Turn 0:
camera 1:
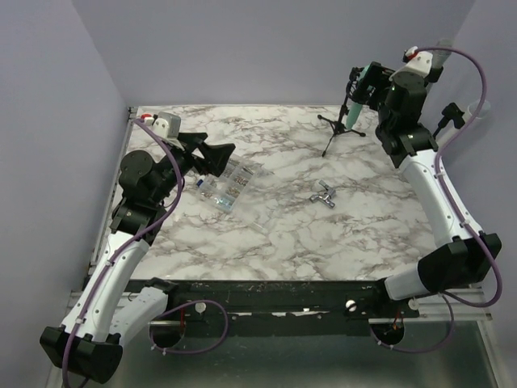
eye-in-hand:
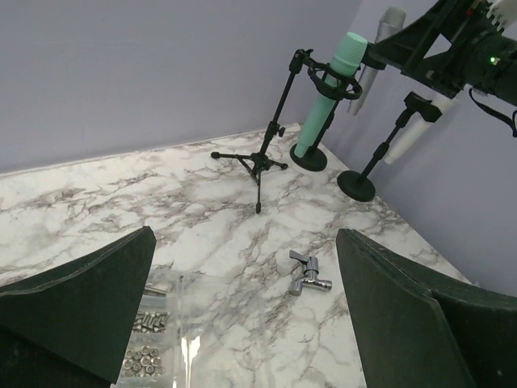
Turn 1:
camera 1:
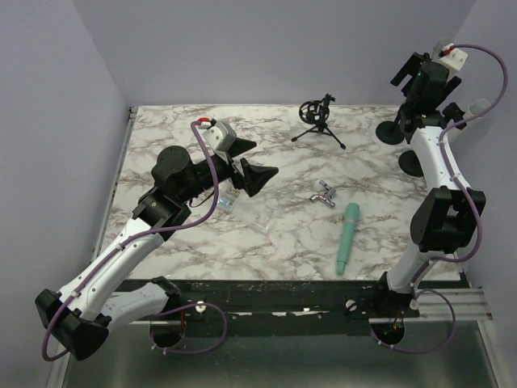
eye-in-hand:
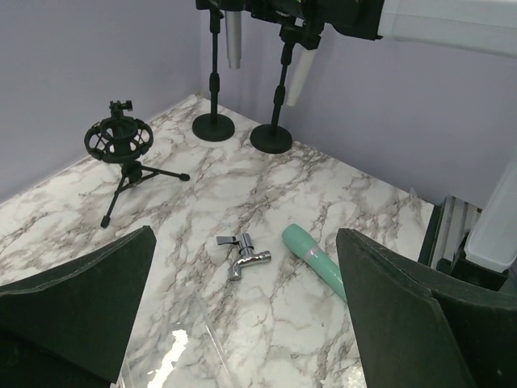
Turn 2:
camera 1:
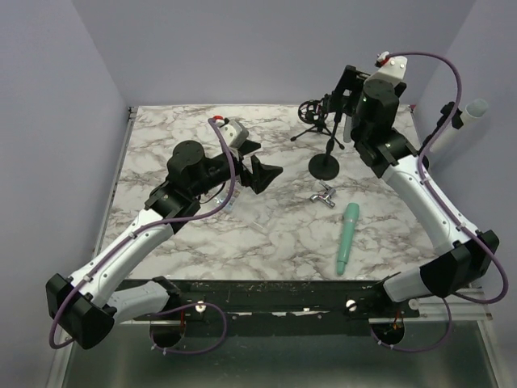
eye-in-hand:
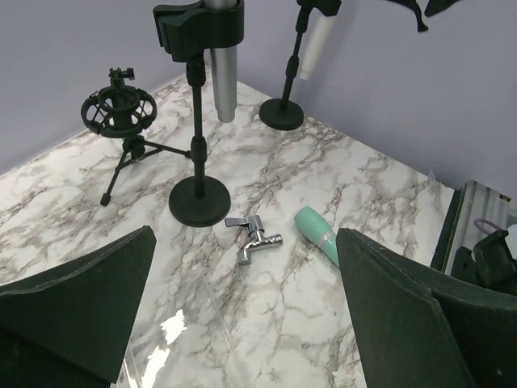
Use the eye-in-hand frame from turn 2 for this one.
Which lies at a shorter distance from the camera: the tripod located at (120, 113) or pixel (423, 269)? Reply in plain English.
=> Pixel (423, 269) is the nearer one.
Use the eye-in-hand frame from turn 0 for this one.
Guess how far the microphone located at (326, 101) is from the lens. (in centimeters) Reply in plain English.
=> 53.8cm from the camera.
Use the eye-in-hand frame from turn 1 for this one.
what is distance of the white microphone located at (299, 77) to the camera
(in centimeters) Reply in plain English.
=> Maybe 69.1cm.
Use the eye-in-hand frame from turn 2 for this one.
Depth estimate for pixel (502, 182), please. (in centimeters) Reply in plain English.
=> That's 67.8cm.
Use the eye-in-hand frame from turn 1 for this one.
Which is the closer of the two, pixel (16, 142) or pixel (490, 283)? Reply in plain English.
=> Pixel (490, 283) is the nearer one.
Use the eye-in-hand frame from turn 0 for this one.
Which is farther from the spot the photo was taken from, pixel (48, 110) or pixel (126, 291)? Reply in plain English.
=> Pixel (48, 110) lies farther out.
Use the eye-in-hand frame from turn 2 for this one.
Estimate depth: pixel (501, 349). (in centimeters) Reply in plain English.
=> Roughly 5.4cm.
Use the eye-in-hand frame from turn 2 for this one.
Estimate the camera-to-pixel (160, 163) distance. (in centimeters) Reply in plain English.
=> Roughly 62.6cm.
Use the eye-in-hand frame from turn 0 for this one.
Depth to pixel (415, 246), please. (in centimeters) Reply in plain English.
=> Roughly 77.3cm from the viewpoint.
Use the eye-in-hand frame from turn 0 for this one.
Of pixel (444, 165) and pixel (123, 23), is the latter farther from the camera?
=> Nope.
